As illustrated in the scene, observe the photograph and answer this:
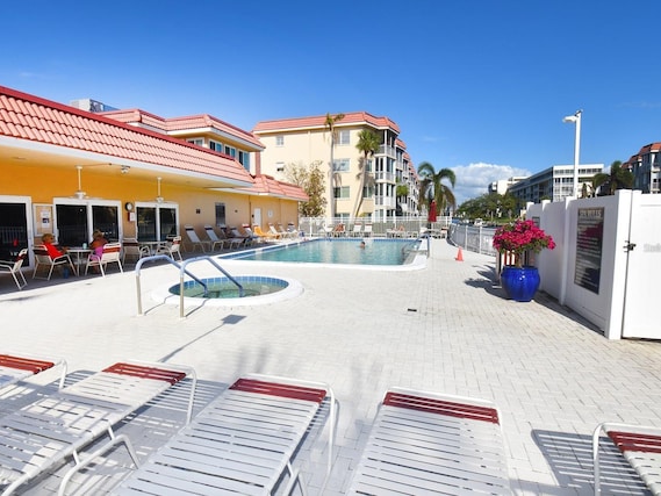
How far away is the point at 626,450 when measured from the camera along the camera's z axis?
7.25 ft

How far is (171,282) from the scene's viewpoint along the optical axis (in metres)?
9.32

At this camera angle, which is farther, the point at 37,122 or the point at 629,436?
the point at 37,122

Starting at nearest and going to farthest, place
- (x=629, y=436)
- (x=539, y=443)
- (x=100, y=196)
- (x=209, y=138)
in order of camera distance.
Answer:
(x=629, y=436)
(x=539, y=443)
(x=100, y=196)
(x=209, y=138)

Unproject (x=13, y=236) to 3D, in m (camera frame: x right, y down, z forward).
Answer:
(-8.35, -0.31, 9.94)

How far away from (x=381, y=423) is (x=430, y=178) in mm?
35699

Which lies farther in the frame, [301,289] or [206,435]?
[301,289]

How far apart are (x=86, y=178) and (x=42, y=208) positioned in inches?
69.2

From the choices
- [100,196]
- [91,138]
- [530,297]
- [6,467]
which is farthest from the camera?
[100,196]

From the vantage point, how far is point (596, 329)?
5842mm

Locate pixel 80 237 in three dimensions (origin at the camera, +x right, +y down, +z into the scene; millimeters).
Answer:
(-7733, -328, 11765)

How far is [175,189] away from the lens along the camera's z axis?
1635 cm

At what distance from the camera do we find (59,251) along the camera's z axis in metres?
9.63

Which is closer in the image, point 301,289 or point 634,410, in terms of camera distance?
point 634,410

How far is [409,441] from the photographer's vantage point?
219 centimetres

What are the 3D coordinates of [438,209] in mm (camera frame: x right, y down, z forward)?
(9654, -3458, 35428)

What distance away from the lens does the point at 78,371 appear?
4048 millimetres

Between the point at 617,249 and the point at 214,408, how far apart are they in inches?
215

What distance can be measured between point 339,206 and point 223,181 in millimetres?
24034

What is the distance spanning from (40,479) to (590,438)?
387 centimetres

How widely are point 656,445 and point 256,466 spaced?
2.23m

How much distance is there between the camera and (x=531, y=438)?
3.01m

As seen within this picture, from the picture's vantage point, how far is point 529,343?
523cm
